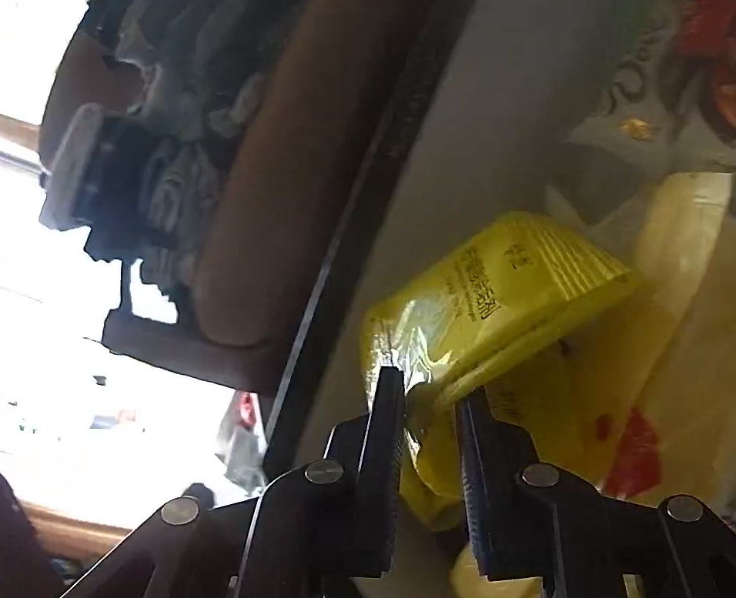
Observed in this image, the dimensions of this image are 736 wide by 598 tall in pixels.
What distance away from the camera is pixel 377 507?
81 millimetres

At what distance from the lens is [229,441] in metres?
1.009

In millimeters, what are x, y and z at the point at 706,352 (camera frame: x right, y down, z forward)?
(86, 16, 100)

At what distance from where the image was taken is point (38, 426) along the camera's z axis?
94.57 inches

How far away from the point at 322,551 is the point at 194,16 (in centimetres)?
94.0

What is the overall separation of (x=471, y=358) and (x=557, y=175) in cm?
11.2

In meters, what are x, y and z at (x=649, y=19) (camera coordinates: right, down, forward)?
(0.127, -0.127, 0.161)

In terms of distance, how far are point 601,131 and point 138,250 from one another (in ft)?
2.804

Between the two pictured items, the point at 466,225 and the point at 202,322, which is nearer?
the point at 466,225

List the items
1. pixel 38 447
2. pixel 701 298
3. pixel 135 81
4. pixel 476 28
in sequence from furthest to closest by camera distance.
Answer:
1. pixel 38 447
2. pixel 135 81
3. pixel 476 28
4. pixel 701 298

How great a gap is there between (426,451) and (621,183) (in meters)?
0.120

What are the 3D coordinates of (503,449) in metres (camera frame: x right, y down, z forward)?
(0.026, 0.030, 0.088)

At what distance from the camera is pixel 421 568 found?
0.176m

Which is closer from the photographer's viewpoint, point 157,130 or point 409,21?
point 409,21

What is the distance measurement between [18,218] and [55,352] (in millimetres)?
878

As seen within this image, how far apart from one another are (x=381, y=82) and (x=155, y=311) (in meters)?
0.572

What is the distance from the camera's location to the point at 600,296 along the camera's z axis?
104 mm

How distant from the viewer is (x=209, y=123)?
2.636ft

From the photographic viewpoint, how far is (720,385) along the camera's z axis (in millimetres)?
94

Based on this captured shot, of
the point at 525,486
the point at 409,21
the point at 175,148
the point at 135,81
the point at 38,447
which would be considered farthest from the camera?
the point at 38,447

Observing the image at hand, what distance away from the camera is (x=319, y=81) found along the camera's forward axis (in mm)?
692

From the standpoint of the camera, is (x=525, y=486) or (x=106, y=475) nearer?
(x=525, y=486)

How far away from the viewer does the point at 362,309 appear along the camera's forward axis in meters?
0.188
